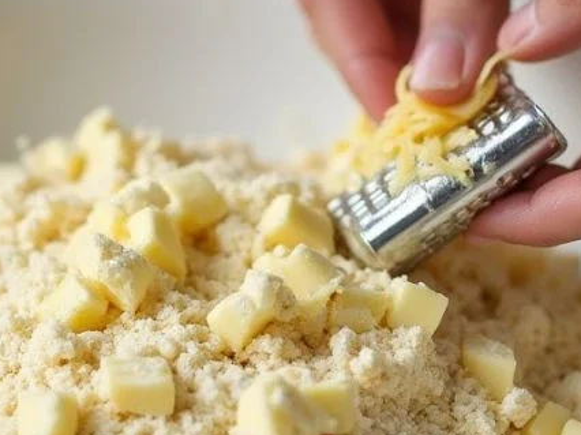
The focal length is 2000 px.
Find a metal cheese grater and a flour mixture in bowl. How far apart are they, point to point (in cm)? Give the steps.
Metal cheese grater: pixel (443, 195), depth ≈ 55.5 cm
Flour mixture in bowl: pixel (197, 356), depth ≈ 52.3 cm
Offset in the image plane ≈ 8.3 cm
Depth offset = 55.5 − 52.3 = 3.2 cm
Distance = √(offset in the image plane² + depth offset²) = √(8.3² + 3.2²) = 8.9 cm
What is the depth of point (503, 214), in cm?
55.7
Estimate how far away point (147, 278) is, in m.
0.539
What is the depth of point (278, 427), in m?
0.486
